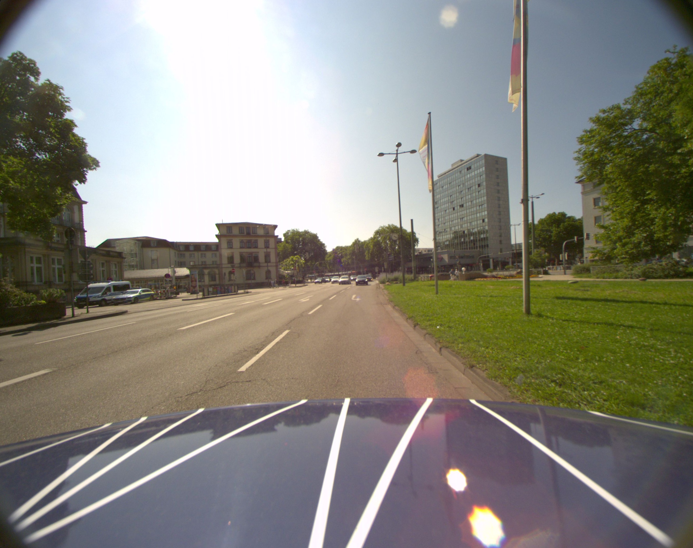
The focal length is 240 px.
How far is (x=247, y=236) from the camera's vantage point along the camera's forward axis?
61.3 m

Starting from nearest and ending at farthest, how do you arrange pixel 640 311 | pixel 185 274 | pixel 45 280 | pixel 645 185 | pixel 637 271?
pixel 640 311
pixel 645 185
pixel 637 271
pixel 45 280
pixel 185 274

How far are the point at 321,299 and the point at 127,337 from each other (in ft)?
34.8

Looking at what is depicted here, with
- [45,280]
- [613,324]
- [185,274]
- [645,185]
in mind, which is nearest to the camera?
[613,324]

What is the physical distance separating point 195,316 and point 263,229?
182 feet

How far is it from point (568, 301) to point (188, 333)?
13.1 meters

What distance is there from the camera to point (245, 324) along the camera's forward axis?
8.61m

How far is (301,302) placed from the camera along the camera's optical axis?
50.5 ft

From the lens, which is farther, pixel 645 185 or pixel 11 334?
pixel 645 185

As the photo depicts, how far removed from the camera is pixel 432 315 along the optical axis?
803 centimetres

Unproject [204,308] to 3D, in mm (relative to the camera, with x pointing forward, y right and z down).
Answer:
(15286, -9016, 1963)

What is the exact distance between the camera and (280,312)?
11.4 m

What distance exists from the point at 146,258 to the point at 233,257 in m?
35.5

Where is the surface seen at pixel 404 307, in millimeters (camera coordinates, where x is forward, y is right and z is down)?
(10138, 2350, 1275)

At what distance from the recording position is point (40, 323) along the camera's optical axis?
10.9m

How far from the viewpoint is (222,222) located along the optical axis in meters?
58.6

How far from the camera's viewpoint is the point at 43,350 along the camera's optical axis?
6525 millimetres

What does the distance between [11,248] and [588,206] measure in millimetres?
86946

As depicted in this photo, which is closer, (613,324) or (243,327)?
(613,324)

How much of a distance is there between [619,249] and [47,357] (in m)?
35.6

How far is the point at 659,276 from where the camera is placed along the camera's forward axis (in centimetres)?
1819

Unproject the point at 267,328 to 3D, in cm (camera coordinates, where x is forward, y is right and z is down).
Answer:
(787, -260, 168)

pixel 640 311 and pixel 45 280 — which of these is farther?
pixel 45 280
